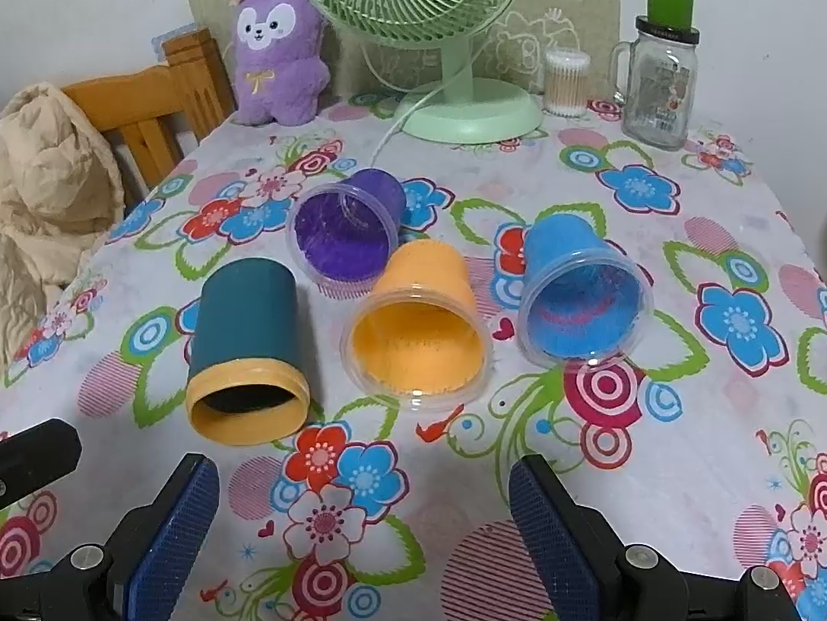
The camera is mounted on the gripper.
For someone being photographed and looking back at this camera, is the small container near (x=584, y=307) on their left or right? Left.
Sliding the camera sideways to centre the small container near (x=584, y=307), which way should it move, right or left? Right.
